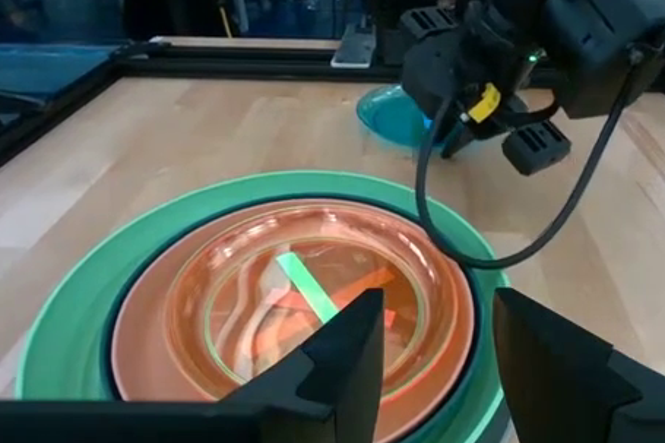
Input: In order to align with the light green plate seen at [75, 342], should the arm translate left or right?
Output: left
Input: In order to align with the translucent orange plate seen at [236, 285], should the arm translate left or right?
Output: left
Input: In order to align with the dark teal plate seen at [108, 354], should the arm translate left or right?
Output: left
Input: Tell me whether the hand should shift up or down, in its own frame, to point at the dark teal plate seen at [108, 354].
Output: down
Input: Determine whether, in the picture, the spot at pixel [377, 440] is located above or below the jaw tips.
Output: below
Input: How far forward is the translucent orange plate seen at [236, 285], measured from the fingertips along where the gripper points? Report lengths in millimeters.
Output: 154
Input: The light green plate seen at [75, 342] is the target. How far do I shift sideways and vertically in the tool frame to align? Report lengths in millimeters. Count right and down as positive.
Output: [-169, 80]
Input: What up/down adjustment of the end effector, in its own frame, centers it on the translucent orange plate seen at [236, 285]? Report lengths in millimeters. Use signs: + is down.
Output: 74
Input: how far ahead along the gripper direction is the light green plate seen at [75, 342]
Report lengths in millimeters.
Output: 102
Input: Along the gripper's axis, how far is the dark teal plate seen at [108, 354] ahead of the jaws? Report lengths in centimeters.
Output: 8.8
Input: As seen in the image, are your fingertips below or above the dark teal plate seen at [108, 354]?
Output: above
